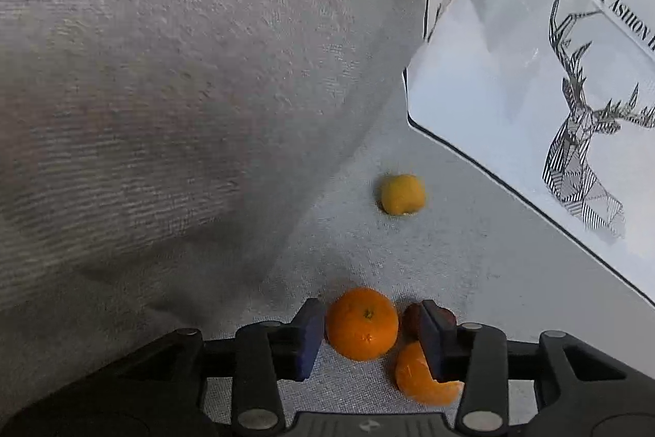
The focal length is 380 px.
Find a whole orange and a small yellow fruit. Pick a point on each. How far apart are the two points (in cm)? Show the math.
Whole orange: pixel (364, 323), depth ≈ 18.9 cm
Small yellow fruit: pixel (402, 194), depth ≈ 23.9 cm
Gap across the image ≈ 7.2 cm
Depth gap = 23.9 − 18.9 = 5.0 cm
Distance = √(gap across the image² + depth gap²) = √(7.2² + 5.0²) = 8.8 cm
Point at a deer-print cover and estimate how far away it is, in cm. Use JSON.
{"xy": [564, 77], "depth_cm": 33.4}
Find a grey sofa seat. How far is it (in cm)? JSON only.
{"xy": [513, 283], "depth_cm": 26.8}
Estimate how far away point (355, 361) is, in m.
0.204
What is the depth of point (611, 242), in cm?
33.3
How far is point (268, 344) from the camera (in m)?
0.090
